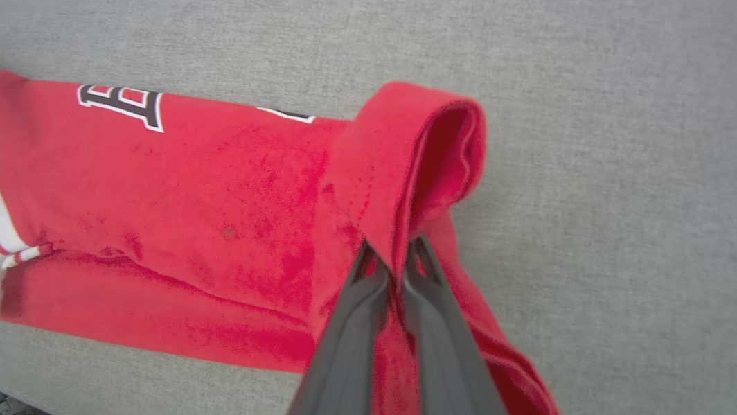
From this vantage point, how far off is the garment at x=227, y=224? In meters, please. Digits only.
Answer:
0.174
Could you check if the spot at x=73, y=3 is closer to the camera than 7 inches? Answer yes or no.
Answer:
No
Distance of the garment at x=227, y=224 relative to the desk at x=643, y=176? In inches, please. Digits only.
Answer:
8.0
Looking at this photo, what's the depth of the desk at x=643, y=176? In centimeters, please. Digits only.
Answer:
15.0
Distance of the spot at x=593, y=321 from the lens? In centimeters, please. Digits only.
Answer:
14.4
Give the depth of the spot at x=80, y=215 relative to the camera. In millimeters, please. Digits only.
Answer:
188
